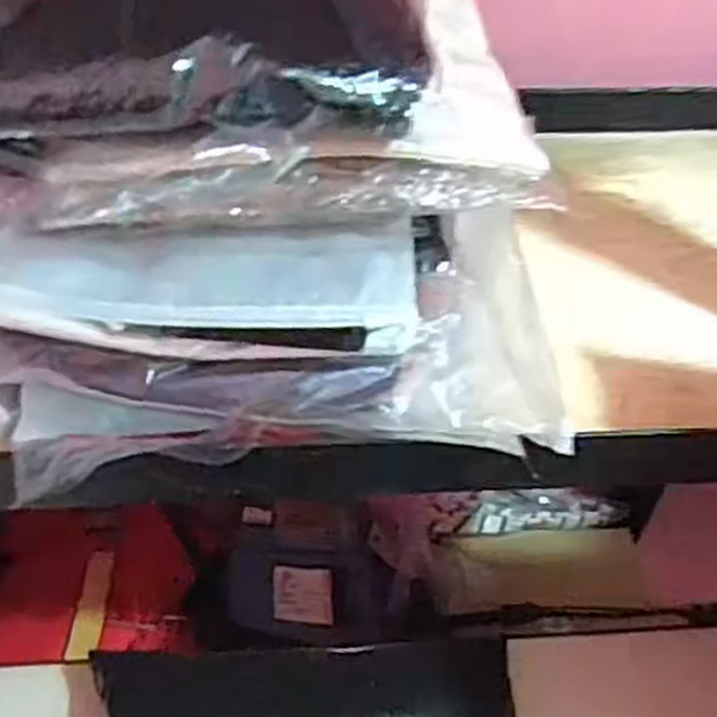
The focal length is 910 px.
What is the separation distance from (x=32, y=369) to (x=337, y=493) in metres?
0.747

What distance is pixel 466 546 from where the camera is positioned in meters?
1.194

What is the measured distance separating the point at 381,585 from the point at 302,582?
0.106 metres

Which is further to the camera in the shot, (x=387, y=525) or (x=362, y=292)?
(x=387, y=525)

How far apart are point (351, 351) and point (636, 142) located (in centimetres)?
45.1

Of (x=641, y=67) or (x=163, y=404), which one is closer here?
(x=163, y=404)

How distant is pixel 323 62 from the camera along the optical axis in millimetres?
408

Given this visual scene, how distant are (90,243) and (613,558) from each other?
0.940 m

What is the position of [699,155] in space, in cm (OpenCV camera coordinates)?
(28.8, -16.8, 82.3)

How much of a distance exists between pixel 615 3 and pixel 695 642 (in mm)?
522

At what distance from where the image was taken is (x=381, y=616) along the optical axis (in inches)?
45.65

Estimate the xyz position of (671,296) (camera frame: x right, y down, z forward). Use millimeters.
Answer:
(218, -40, 665)

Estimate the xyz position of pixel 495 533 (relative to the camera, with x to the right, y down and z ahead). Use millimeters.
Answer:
(179, 234, 1201)

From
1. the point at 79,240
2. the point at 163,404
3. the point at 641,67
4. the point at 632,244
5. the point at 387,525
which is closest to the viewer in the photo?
the point at 79,240

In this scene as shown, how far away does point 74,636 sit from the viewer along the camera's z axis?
1046mm

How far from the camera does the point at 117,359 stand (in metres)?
0.512

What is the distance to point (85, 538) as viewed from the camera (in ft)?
3.968

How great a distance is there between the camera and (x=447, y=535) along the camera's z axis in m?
1.193

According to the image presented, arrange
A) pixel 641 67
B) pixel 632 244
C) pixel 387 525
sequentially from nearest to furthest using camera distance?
pixel 632 244, pixel 641 67, pixel 387 525

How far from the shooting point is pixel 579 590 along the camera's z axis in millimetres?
1197

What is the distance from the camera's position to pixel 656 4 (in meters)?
0.810

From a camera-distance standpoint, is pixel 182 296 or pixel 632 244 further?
pixel 632 244

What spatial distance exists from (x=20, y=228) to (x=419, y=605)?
873 millimetres
